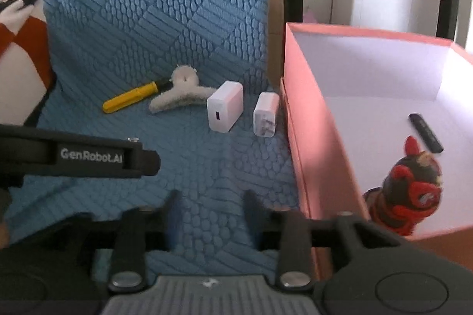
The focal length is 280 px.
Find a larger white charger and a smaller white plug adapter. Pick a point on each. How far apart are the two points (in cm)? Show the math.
Larger white charger: pixel (225, 111), depth ≈ 36.7 cm
Smaller white plug adapter: pixel (266, 114), depth ≈ 35.3 cm
Difference in the image plane ≈ 5.1 cm
Depth difference = 36.7 - 35.3 = 1.4 cm
Straight-line distance = sqrt(difference in the image plane^2 + depth difference^2) = sqrt(5.1^2 + 1.4^2) = 5.3 cm
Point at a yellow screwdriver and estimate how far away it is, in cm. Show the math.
Position in the image: (131, 97)
Opposite edges: (102, 109), (170, 80)
Span in the image = sqrt((170 - 102)^2 + (109 - 80)^2) = 74 px
Real span ≈ 12.2 cm
Distance = focal length * real span / span in the image = 280 * 12.2 / 74 = 46.2 cm
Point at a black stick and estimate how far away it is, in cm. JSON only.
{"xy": [425, 132], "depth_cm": 32.4}
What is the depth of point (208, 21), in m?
0.406
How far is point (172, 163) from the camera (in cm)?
34.4
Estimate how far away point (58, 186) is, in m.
0.310
